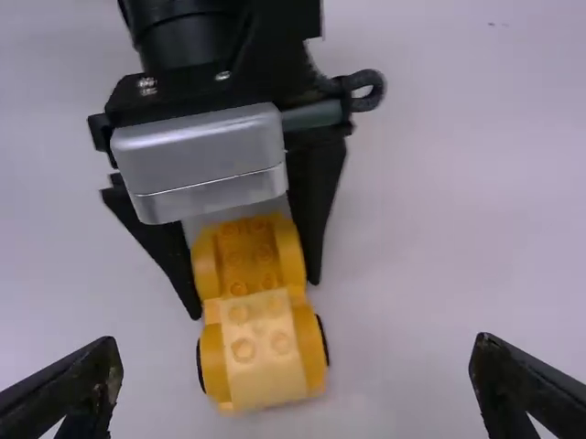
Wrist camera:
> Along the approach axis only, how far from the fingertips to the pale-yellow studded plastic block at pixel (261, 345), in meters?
Approx. 0.045 m.
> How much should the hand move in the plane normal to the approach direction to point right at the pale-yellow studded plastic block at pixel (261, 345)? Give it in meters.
Shift 0.015 m left and 0.041 m down.
